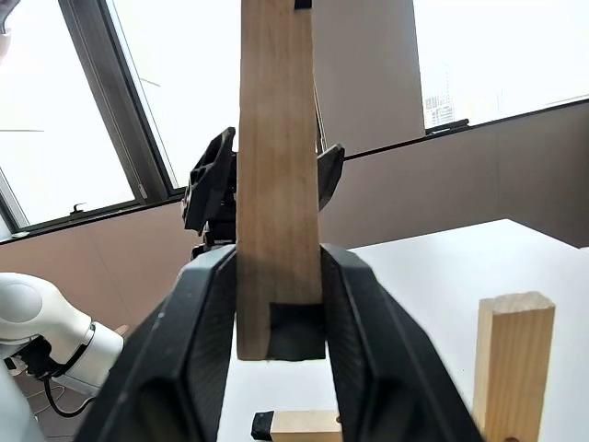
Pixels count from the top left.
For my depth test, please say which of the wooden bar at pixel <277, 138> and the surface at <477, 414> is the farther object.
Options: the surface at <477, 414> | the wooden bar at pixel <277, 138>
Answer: the surface at <477, 414>
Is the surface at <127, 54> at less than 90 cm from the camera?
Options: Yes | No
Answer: No
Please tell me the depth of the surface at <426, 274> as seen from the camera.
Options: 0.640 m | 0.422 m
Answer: 0.640 m
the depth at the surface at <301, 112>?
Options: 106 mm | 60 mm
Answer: 106 mm
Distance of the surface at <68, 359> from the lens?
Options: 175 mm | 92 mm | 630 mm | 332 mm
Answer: 332 mm
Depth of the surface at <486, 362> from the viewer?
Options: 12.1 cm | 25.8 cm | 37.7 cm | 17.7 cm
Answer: 17.7 cm
